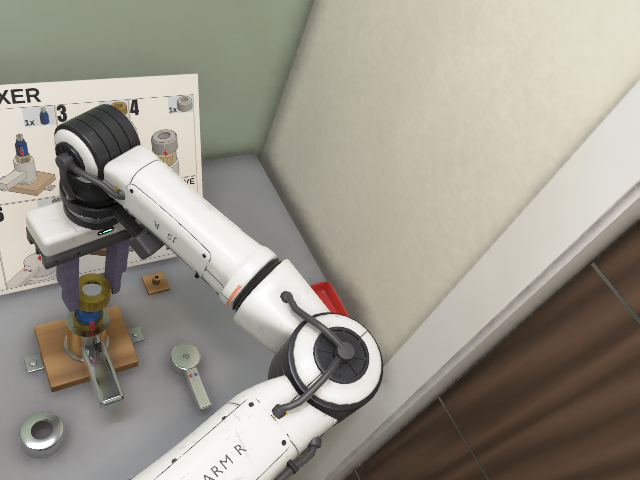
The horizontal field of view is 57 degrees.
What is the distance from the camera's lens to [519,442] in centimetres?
87.3

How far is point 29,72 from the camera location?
0.847 metres

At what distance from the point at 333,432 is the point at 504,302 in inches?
23.24

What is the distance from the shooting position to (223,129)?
1.133m

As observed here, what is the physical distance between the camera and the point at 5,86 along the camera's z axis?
2.541 ft

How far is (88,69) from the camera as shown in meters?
0.888

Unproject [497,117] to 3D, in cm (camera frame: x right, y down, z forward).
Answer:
(21.3, -14.7, 71.5)

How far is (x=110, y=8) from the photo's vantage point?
0.825 meters

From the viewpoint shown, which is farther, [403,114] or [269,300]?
[403,114]

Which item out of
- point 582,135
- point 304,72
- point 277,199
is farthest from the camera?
point 277,199

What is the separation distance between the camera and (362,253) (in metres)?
1.011

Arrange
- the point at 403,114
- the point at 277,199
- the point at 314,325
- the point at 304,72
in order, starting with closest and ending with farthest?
the point at 314,325
the point at 403,114
the point at 304,72
the point at 277,199

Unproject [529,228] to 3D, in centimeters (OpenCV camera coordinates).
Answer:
(24.5, -1.3, 69.6)

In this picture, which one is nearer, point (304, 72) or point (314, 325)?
point (314, 325)

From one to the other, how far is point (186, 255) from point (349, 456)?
2.599 ft

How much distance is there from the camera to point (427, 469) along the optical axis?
1079mm

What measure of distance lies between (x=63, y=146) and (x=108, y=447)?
1.478ft

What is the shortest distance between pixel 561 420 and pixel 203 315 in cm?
55.2

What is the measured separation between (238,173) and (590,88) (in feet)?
2.365

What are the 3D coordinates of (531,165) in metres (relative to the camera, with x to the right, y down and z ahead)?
(0.244, -0.086, 0.687)

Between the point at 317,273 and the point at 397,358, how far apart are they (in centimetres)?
22.1

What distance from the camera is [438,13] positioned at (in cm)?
76.1

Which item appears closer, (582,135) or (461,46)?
(582,135)
